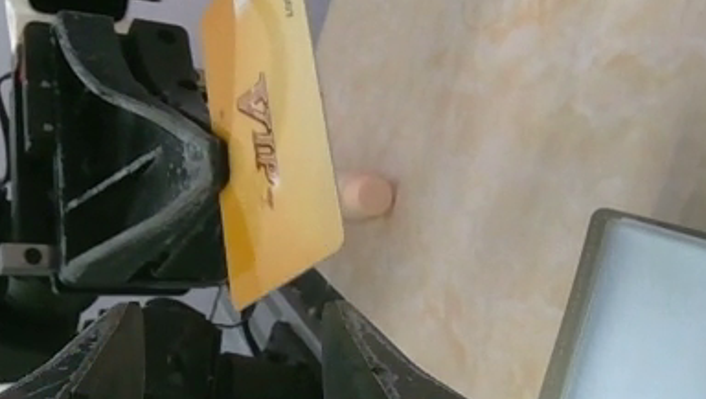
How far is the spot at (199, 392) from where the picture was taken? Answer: Somewhere near 18.8 inches.
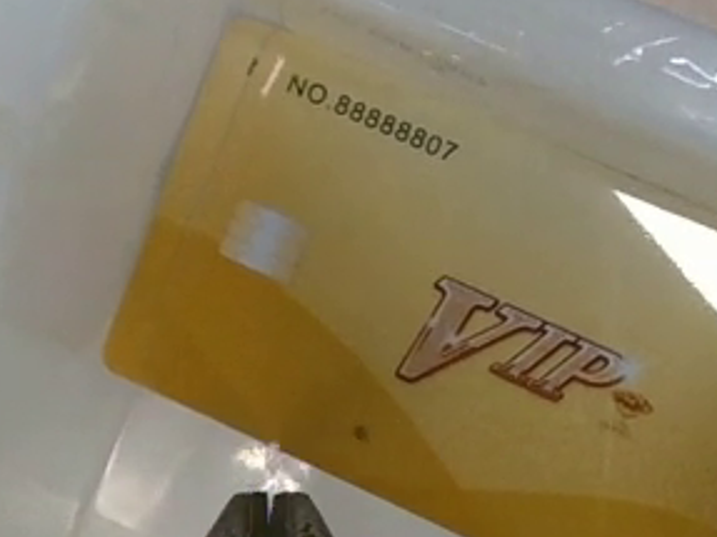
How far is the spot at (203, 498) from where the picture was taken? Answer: Somewhere near 7.4 inches.
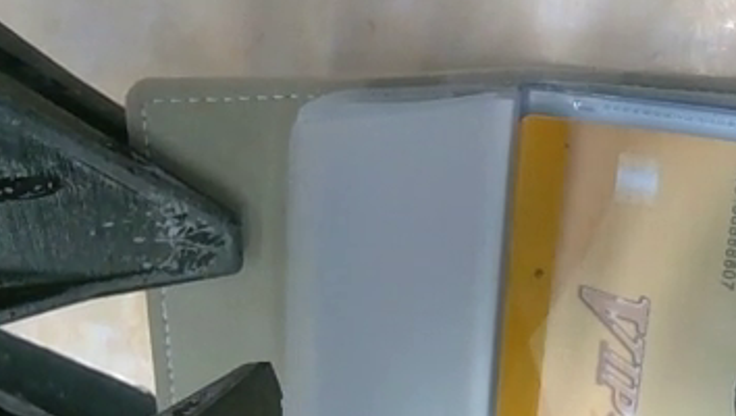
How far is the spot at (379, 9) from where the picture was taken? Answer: Somewhere near 8.4 inches.
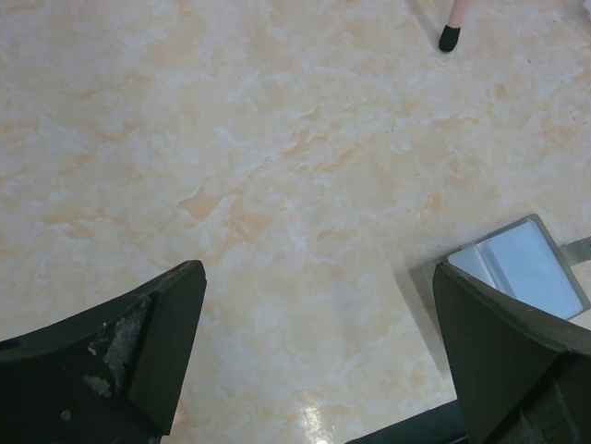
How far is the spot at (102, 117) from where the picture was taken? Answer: Somewhere near 16.2 inches.
